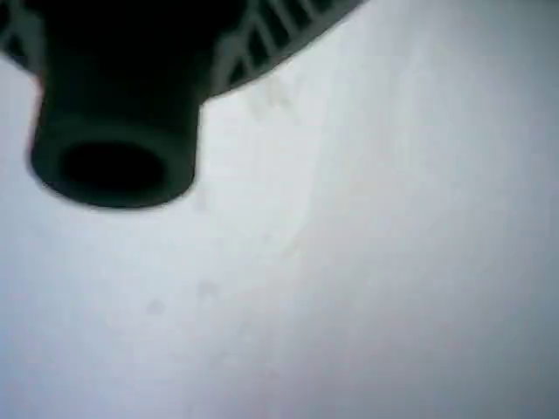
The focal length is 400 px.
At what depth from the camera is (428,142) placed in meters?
0.123

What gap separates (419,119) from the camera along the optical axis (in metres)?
0.121

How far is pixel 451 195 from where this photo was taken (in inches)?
4.97

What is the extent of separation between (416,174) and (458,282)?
0.041 metres

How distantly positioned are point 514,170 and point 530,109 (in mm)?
19

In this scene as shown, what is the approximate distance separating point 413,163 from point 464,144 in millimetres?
16

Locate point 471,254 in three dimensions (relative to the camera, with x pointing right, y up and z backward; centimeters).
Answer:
(6.5, -1.7, -13.1)

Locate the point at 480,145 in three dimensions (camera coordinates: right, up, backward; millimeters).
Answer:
(63, 18, -122)

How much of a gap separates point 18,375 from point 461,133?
189 millimetres

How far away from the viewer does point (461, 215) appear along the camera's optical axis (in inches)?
5.03

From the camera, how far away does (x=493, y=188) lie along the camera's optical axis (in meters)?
0.125

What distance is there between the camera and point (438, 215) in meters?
0.128

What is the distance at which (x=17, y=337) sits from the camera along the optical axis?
0.155 metres

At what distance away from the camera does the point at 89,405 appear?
16.1 cm
